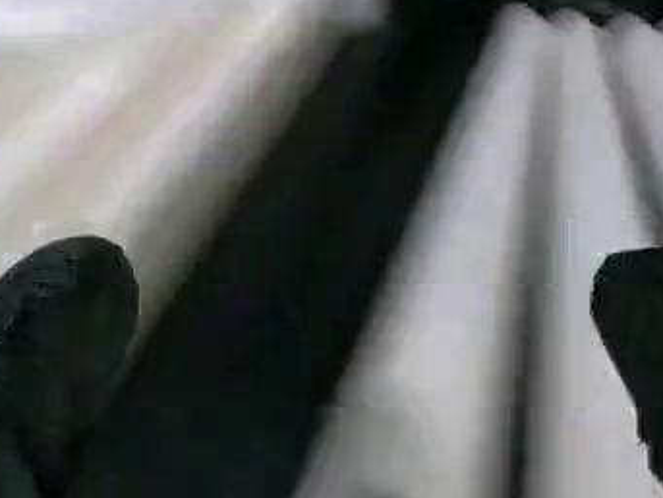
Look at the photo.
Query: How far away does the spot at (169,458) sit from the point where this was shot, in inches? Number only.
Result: 8.0
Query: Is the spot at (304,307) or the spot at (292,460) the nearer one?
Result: spot at (292,460)
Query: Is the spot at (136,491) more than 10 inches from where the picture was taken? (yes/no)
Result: No
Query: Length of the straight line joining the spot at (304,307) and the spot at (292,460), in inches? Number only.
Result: 2.6
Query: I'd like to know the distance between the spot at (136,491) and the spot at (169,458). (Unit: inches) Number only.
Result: 0.5
